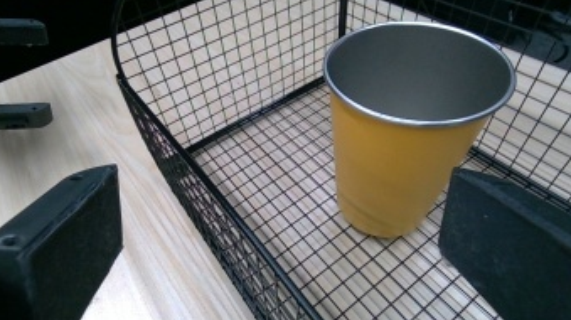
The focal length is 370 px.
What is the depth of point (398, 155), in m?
0.168
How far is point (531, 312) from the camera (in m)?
0.067
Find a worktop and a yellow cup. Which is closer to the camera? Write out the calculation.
Worktop: pixel (56, 145), depth: about 35.8 cm
Yellow cup: pixel (408, 147), depth: about 16.2 cm
Compare the depths: 16.2 < 35.8
Closer to the camera: yellow cup
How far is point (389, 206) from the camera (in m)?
0.202
